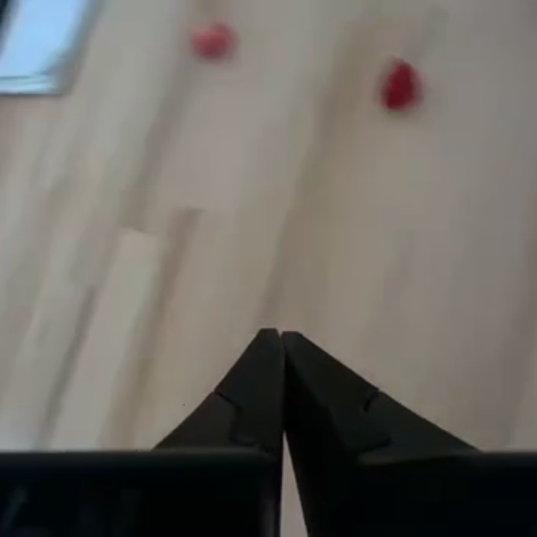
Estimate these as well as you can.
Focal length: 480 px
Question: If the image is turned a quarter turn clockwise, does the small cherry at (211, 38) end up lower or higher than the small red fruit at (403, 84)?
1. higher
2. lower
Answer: 1

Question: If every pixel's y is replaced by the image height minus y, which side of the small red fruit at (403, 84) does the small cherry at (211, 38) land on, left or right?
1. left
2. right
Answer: 1

